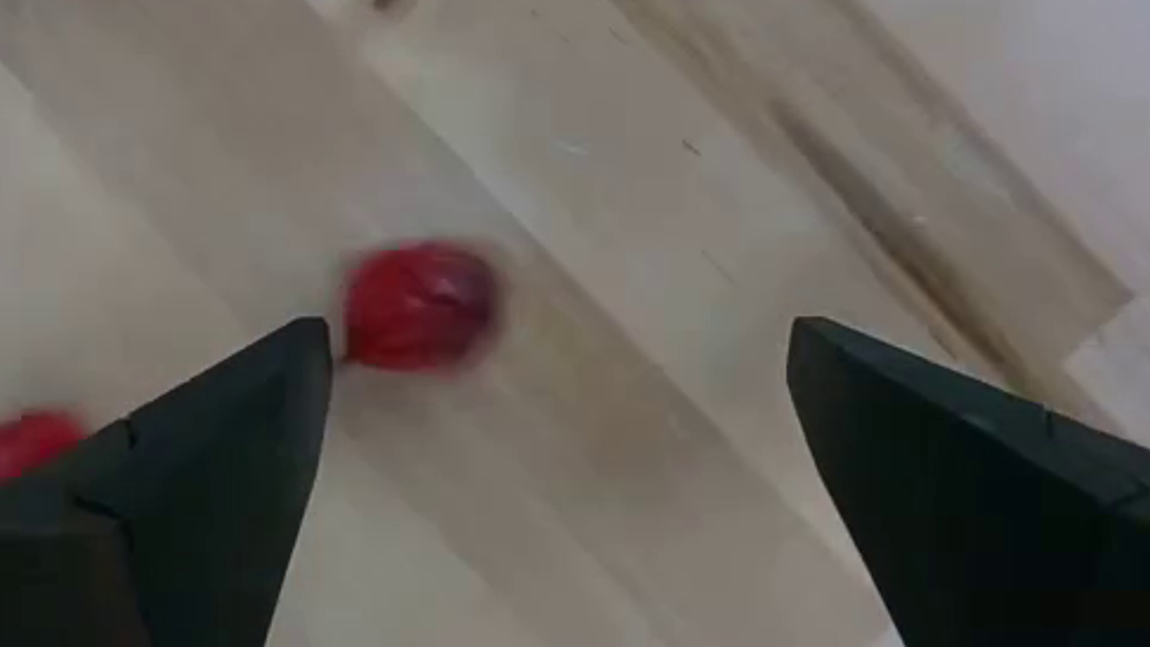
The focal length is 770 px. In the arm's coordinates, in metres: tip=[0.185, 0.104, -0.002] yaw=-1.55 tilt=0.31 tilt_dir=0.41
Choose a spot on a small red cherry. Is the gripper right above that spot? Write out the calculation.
Small red cherry: pixel (421, 308)
Where the gripper would land: (587, 334)
Gap right in the image ≈ -0.025 m
Gap up in the image ≈ 0.005 m
Image right, in the arm's axes = (cos(yaw), sin(yaw)) = (cos(-1.55), sin(-1.55)) = (0.021, -1.000)
Image up, in the arm's axes = (-sin(yaw), cos(yaw)) = (1.000, 0.021)
Move = gap right · image right + gap up · image up = -0.025 · (0.021, -1.000) + 0.005 · (1.000, 0.021) = (0.004, 0.025) m
Goal = tip + move = (0.185, 0.104) + (0.004, 0.025) = (0.189, 0.129) m
Length of the move = √(0.004² + 0.025²) = 0.025 m
Lined up (within 0.02 m)? 0.025 ≥ 0.02, so no
